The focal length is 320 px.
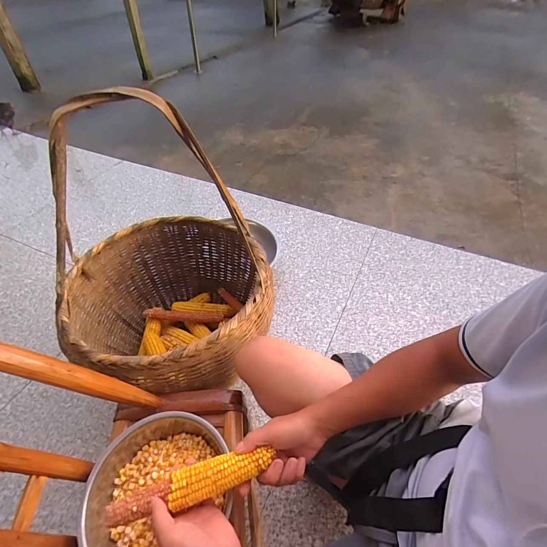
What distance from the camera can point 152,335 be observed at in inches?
38.18

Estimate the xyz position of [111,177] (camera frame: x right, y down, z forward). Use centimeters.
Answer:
(-96.0, -57.3, 187.2)

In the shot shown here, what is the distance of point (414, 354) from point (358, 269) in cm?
88.0

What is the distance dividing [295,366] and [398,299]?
76.6cm

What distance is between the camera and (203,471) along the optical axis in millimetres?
442

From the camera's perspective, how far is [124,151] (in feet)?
6.934

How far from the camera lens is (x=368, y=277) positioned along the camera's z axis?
4.196 feet

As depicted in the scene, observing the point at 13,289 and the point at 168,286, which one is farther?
the point at 13,289

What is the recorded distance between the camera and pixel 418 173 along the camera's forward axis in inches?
79.41

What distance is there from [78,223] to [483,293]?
72.50 inches

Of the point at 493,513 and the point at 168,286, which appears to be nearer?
the point at 493,513

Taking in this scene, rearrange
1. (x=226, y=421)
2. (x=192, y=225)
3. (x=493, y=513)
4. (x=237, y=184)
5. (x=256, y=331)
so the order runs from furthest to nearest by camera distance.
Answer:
(x=237, y=184) → (x=192, y=225) → (x=256, y=331) → (x=226, y=421) → (x=493, y=513)

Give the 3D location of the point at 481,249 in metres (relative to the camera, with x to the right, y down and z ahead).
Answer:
(0.987, -0.116, 1.498)

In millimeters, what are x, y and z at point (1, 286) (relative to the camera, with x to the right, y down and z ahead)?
(-1117, 52, 1292)

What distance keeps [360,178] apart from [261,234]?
1007mm

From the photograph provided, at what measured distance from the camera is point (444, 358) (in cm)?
43.7

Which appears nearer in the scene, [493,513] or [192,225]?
[493,513]

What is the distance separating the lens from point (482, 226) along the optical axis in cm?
160.5

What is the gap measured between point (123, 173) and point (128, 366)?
1619 millimetres

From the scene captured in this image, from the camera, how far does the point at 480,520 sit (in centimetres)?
28.6

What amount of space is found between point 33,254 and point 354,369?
1.500 metres

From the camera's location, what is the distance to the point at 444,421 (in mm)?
465

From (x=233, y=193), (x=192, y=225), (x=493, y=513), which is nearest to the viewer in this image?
(x=493, y=513)
